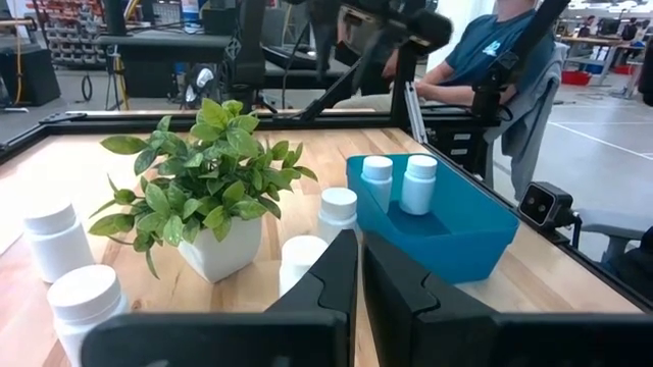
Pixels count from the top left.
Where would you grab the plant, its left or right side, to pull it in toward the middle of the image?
right
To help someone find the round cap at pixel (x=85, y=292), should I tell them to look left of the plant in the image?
yes
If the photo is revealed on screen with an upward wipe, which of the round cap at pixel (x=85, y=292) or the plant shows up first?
the round cap
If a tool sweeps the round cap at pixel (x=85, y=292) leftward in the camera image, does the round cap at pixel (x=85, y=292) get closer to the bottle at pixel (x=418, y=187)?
no
